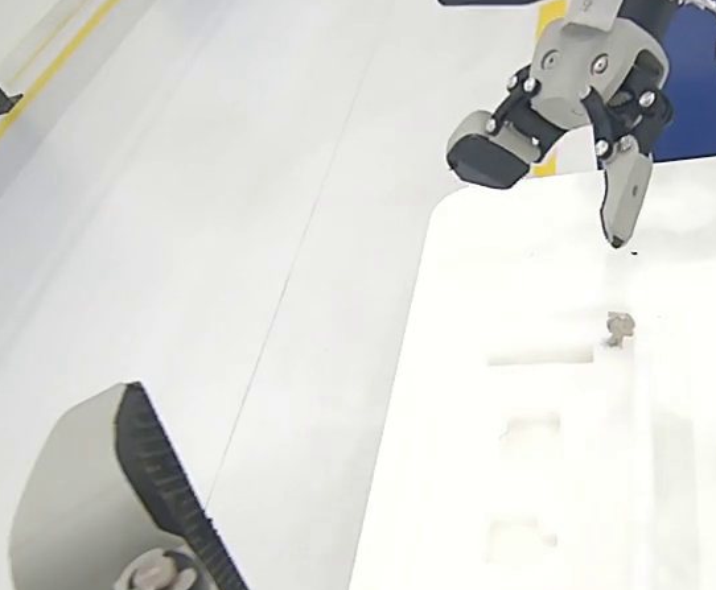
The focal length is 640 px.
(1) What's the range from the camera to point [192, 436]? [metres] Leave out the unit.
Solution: 1.54
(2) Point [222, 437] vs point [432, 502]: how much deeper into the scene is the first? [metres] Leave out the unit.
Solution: 1.01
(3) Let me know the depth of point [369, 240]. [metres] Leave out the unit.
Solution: 1.78
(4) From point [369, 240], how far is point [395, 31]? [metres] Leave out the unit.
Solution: 1.13
